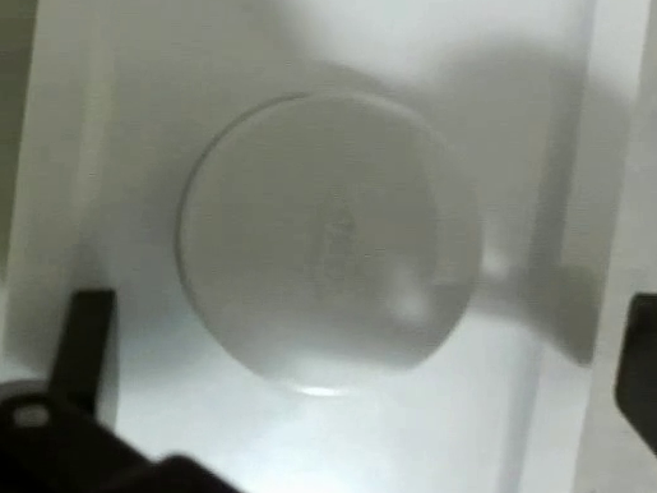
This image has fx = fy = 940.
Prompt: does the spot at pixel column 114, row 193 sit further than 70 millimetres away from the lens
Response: yes

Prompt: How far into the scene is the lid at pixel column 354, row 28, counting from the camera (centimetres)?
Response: Close to 17.6 centimetres.

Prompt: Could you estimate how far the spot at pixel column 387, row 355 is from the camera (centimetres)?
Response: Its depth is about 17.5 centimetres.

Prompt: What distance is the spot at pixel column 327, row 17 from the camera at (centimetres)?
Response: Estimated at 17.5 centimetres.

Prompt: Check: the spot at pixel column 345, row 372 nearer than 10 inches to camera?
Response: yes

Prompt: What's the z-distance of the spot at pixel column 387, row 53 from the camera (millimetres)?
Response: Looks like 178 millimetres.

